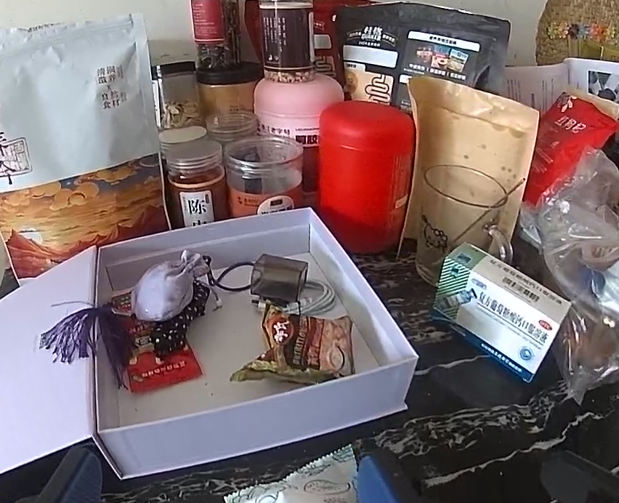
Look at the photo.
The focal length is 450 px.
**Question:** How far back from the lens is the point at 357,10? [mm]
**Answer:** Somewhere near 511 millimeters.

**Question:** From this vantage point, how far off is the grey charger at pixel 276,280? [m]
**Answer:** The depth is 0.390 meters.

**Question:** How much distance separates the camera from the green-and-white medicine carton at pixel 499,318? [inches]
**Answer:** Depth: 14.4 inches.

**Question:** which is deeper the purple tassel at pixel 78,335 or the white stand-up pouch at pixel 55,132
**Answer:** That would be the white stand-up pouch.

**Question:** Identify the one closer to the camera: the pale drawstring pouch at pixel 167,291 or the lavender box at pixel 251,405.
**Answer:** The lavender box sits closer.

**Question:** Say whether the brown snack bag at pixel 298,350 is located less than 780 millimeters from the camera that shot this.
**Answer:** Yep.

